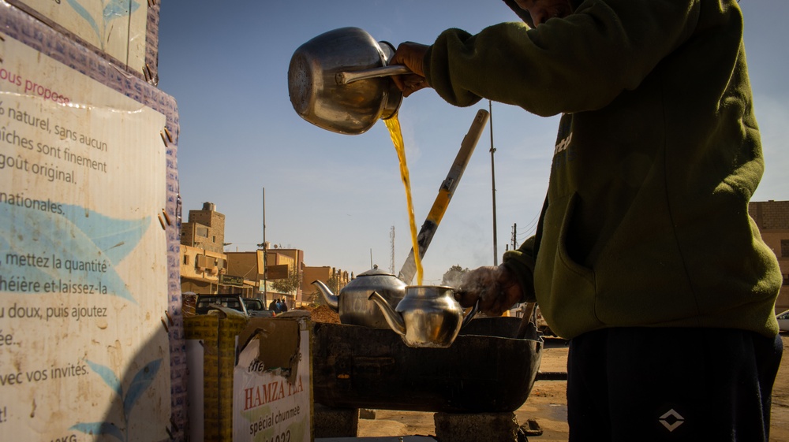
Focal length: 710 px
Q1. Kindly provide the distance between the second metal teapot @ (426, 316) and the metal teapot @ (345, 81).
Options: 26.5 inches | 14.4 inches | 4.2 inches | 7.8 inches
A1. 14.4 inches

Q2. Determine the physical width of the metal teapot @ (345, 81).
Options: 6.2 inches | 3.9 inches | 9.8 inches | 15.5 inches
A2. 6.2 inches

